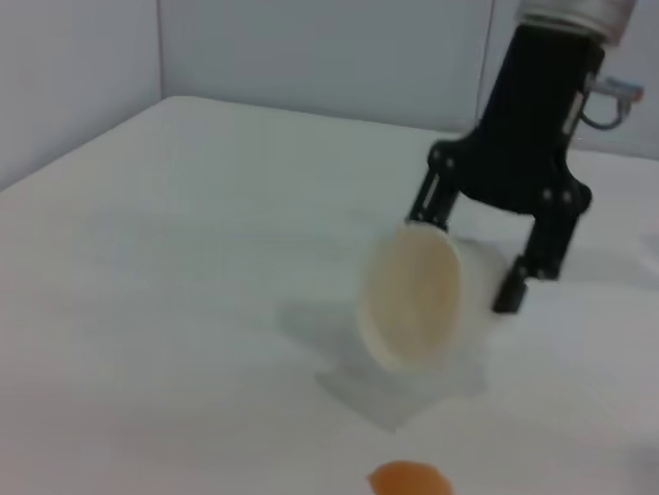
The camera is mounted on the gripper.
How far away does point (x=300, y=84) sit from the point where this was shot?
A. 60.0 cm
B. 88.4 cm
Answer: B
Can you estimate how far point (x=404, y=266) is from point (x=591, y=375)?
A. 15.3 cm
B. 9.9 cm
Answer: A
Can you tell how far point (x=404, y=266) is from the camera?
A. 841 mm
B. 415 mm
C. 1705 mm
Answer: B
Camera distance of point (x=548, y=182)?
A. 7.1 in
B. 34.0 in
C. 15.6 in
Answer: C
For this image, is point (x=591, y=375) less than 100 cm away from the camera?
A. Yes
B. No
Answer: A
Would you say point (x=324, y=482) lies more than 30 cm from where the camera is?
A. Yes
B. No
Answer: A
